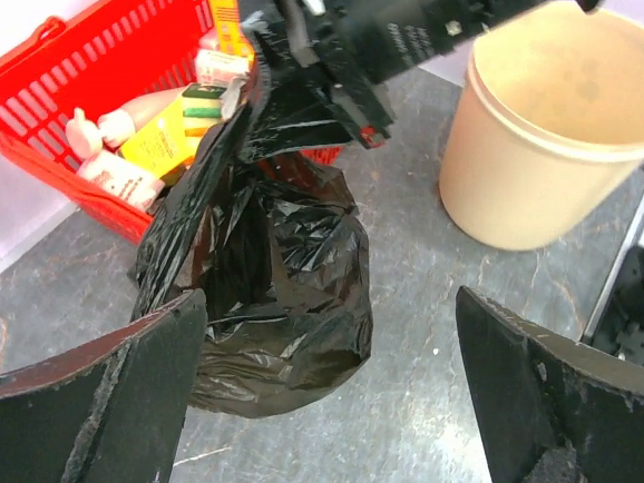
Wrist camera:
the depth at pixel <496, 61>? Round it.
55 cm.
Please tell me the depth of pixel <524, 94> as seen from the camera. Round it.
62 cm.
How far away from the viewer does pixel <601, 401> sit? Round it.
7 cm.
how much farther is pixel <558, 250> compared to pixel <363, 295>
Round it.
29 cm.
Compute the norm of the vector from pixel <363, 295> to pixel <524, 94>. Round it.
46 cm.
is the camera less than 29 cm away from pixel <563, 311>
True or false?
False.
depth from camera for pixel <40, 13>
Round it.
52 cm.
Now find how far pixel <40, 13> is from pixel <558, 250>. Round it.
75 cm.
